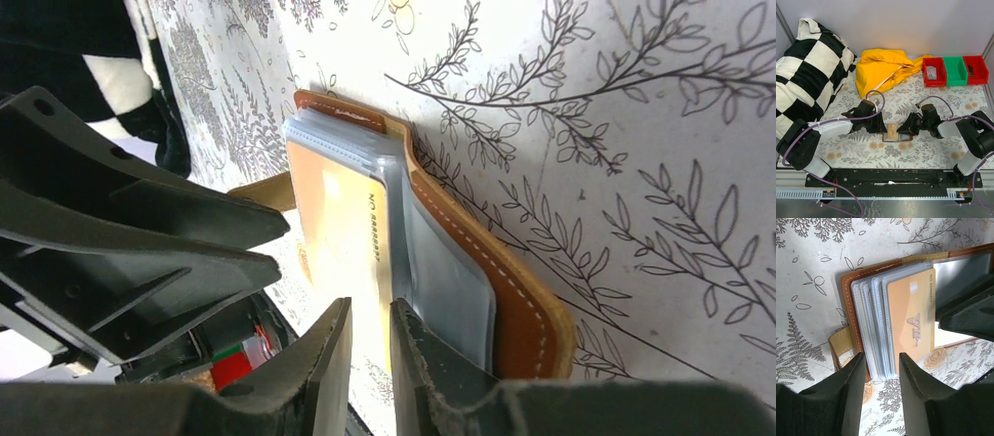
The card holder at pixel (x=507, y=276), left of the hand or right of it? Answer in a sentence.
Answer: The lateral correction needed for the card holder at pixel (x=507, y=276) is to the right.
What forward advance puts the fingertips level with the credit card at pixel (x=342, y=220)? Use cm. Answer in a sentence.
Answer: Depth-wise, along the approach, the credit card at pixel (x=342, y=220) lies in front of the fingers by 2.0 cm.
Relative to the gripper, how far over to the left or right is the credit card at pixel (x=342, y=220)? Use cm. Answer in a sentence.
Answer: The lateral offset of the credit card at pixel (x=342, y=220) from the gripper fingertips is 0.9 cm to the left.
